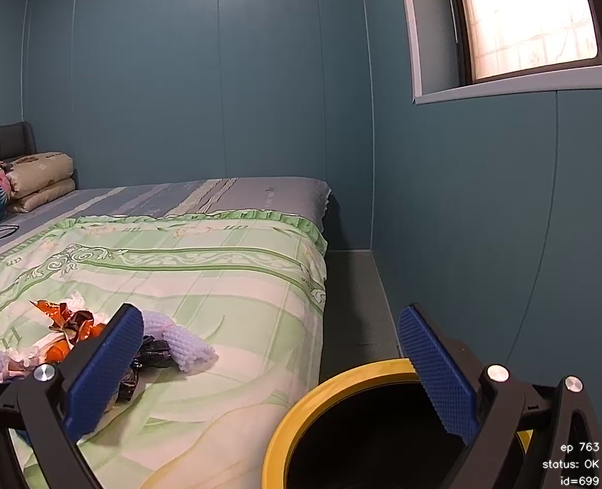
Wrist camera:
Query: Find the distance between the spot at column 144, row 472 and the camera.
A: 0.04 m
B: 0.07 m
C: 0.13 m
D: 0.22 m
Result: D
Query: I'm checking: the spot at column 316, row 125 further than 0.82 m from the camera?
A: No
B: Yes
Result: B
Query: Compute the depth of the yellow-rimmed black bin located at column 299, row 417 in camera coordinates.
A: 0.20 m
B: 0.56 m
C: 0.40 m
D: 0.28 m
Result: D
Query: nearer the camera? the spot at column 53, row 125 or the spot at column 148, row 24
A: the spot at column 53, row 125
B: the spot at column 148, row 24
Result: B
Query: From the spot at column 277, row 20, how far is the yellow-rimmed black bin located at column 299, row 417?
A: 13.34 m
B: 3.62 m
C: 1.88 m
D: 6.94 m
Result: C
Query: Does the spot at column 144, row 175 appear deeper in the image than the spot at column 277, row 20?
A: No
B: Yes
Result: B
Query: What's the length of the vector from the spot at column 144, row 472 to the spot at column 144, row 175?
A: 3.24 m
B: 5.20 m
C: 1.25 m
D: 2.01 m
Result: D
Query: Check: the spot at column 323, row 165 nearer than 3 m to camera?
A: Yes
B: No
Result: A
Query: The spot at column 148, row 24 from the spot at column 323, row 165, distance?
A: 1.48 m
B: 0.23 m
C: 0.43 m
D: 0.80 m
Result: A
